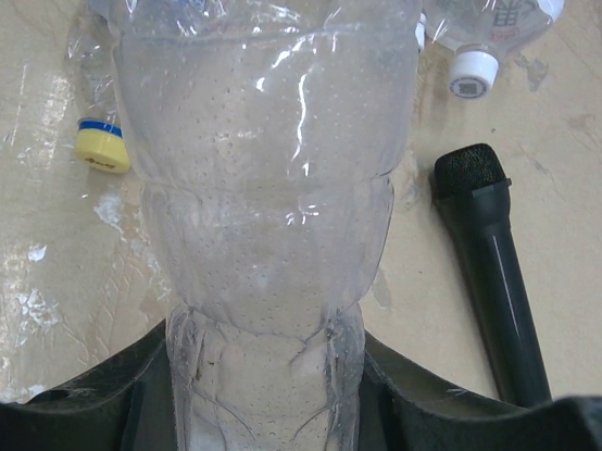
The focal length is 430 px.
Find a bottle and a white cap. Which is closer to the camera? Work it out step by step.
Bottle: at (265, 109), depth ~ 6.2 cm
White cap: at (476, 67), depth ~ 27.8 cm
Compare the depths: 6.2 < 27.8
Closer to the camera: bottle
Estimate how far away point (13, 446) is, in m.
0.044
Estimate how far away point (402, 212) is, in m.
0.313
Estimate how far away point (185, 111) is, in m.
0.064
